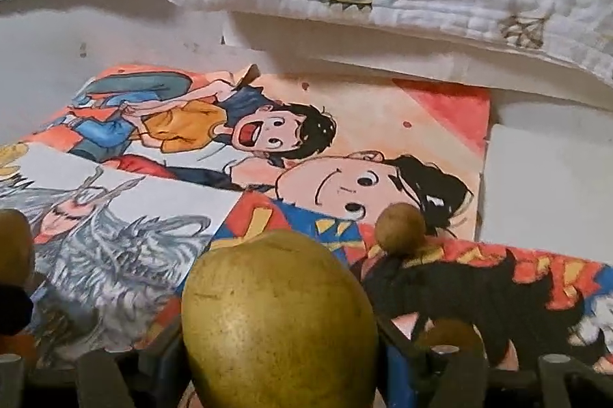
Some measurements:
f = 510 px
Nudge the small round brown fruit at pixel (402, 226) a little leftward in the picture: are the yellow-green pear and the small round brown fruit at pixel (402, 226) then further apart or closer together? closer together
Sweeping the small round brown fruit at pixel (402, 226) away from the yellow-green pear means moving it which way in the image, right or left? right
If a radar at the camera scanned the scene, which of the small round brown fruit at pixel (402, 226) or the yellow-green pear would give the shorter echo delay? the yellow-green pear
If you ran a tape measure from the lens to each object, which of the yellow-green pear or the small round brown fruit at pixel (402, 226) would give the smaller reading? the yellow-green pear
